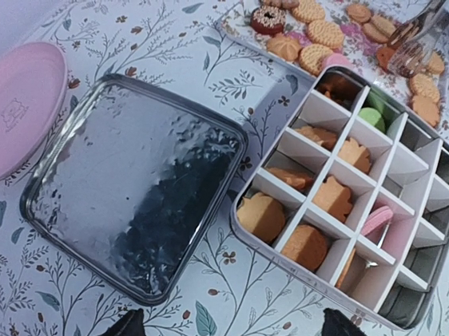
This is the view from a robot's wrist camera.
To line up with the pink cookie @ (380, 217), the gripper should sidestep right.
Horizontal side of the pink plate @ (23, 87) where the fingertips appear: right
For the pink plate @ (23, 87) versus the pink cookie in the camera frame, the vertical direction is up.
Side of the lid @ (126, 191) the gripper is on (as seen in the image): right
In image terms, the vertical direction the pink plate @ (23, 87) must move to reach the lid is down.
